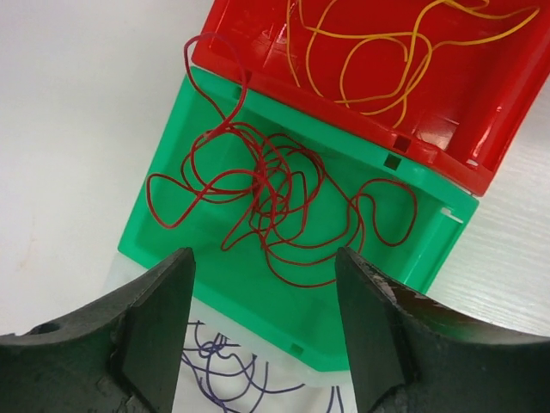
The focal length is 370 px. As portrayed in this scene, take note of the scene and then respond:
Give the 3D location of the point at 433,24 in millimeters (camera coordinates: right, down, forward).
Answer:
(101, -116, 236)

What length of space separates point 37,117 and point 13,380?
35.5 cm

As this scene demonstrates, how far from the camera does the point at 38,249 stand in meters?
0.342

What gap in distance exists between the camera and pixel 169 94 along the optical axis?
0.298 m

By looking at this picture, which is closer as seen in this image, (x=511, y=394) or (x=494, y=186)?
(x=511, y=394)

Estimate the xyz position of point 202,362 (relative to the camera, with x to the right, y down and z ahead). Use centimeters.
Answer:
(-5.9, 12.7, 30.0)

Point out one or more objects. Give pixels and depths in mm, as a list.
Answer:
- red bin (311,95): 191 mm
- green bin (435,241): 217 mm

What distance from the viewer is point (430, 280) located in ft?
0.739

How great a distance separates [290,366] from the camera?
0.205m

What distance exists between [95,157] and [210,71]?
0.168m

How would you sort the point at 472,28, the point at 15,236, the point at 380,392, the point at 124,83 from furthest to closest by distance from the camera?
the point at 15,236 > the point at 124,83 > the point at 472,28 > the point at 380,392

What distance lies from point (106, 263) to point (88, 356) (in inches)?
11.42

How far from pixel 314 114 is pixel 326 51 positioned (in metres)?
0.090

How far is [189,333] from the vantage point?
0.300 meters

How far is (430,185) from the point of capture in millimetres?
187

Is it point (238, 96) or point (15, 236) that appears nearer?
point (238, 96)

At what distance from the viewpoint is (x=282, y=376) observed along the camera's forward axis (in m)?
0.283

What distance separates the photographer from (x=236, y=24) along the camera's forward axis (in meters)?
0.212
